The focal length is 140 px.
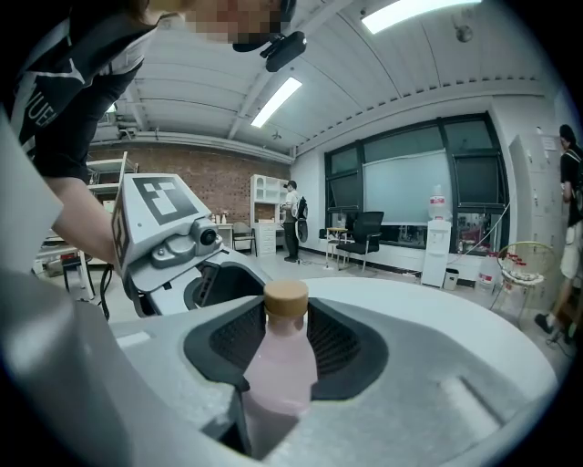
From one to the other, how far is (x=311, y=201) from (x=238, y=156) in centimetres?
211.3

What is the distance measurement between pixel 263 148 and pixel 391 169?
2776 millimetres

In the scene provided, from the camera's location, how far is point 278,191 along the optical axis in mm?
3452

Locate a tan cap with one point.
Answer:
(286, 298)

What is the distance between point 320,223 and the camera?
3193 millimetres

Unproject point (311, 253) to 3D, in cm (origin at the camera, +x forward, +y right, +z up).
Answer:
(329.2, 52.9, -55.9)

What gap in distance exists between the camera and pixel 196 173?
2507 millimetres

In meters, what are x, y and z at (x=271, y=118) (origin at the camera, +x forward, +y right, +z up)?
(2.272, -0.363, 2.223)

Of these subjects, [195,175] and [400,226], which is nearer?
[400,226]

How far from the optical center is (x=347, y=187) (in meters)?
2.848

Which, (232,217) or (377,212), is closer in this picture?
(377,212)

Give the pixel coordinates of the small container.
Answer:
(277, 374)

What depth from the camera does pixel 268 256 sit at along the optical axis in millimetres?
2910

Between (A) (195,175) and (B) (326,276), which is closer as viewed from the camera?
(B) (326,276)

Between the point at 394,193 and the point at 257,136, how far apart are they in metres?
3.222

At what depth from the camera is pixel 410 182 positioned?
1.843 m

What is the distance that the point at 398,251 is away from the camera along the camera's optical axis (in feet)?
6.039

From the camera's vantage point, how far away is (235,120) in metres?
2.131

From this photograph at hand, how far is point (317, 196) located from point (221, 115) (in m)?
2.668
